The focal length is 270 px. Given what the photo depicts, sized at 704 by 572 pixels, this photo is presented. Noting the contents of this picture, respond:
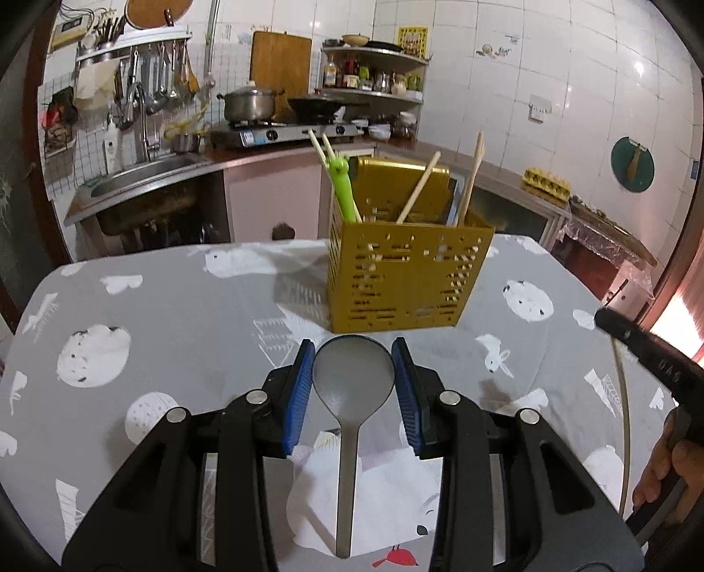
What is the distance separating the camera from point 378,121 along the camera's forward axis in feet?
5.896

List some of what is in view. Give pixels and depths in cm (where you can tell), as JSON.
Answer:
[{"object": "green utensil", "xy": [344, 189], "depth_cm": 25.1}, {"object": "grey metal spoon", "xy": [352, 387], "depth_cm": 11.5}, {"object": "grey patterned table", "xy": [176, 335], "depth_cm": 24.4}, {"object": "pot", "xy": [249, 104], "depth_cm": 94.1}, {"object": "yellow perforated utensil holder", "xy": [407, 273], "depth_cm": 25.0}, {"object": "sink", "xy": [145, 176]}]

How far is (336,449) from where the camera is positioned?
0.605 feet

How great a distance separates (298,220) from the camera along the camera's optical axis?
1358mm

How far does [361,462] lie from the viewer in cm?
17.7

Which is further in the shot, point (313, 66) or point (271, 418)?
point (313, 66)

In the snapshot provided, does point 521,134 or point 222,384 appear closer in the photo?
point 222,384

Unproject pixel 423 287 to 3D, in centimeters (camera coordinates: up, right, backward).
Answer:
(-0.7, 7.1, -26.5)

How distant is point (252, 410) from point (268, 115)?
1300mm

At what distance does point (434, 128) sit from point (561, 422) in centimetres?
196.2

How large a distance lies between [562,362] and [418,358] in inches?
8.32

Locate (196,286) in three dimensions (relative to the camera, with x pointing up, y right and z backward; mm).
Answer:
(-7, -197, -306)

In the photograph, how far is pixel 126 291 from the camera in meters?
0.276

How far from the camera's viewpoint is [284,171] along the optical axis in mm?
1123

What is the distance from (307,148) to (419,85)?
1.153 meters

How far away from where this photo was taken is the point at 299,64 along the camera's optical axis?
130.4 centimetres

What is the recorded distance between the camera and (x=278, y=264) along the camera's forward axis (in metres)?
0.358

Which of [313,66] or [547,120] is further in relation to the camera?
[313,66]
